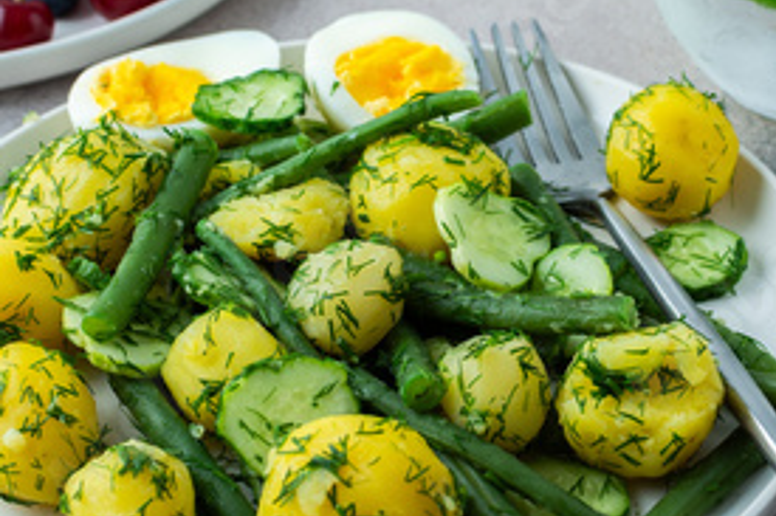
1. Next, the distance between the green bean @ (153, 238) and the asparagus bean @ (396, 401). In mm, please. Just the number.
71
2. Test: the green bean @ (153, 238) width greater than 23 millimetres? Answer yes or no.
no
3. Quick one: depth of the metal fork (mm)? Just the number.
536
4. Please compare the boiled egg half @ (165, 83) and the cucumber slice @ (280, 404) and say which is nearer to the camera.
cucumber slice
5. Sanity check: how long is the boiled egg half @ (165, 83) really (mm)? Just the number.
57
